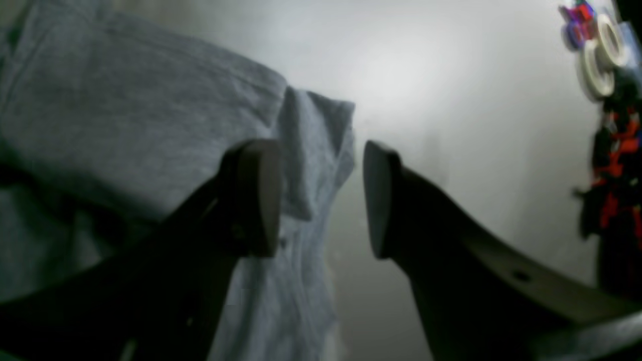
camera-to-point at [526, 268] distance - 0.06 m
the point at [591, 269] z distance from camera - 0.48 m
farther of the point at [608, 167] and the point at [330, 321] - The point at [608, 167]
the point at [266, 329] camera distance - 0.21 m
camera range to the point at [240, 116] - 0.22 m
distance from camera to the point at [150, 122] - 0.19 m
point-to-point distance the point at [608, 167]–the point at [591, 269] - 0.19 m
